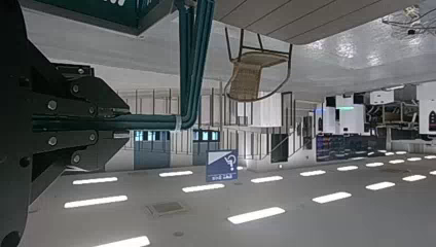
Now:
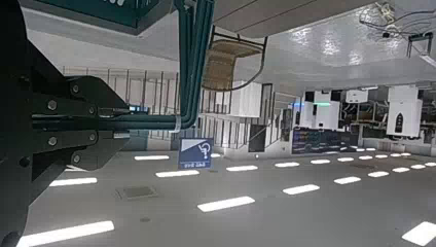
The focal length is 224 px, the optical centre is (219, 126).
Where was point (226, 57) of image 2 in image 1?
[252, 68]
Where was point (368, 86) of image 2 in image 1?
[393, 86]
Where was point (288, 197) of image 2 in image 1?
[319, 205]
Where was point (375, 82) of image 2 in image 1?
[401, 81]
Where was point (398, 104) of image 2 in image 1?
[429, 101]
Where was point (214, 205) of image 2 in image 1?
[244, 217]
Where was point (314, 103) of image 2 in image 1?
[336, 108]
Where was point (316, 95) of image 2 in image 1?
[337, 99]
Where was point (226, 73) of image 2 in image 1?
[253, 84]
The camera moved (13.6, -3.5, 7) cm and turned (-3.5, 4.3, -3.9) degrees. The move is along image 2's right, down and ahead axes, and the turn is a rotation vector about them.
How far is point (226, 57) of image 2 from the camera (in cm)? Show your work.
Same point in image 1: (252, 68)
Lens distortion: small
Corrected for the turn = (252, 68) rotated by (3.5, -4.3, 3.9) degrees = (240, 56)
Parallax in x = 240 − 226 = 14 px
Pixels from centre = 240 − 219 = 21 px
Depth = (focal length × move right − pixels from centre × move ahead) / parallax = (224 × 13.6 − 21 × 7) / 14 = (3046.4 − 147) / 14 = 2899.4 / 14 = 207.1 cm
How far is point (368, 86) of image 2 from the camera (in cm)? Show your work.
Same point in image 1: (393, 86)
Lens distortion: small
Corrected for the turn = (393, 86) rotated by (3.5, -4.3, 3.9) degrees = (372, 85)
Parallax in x = 372 − 368 = 4 px, too small to triangulate
Depth by eye ≈ 511.8 cm
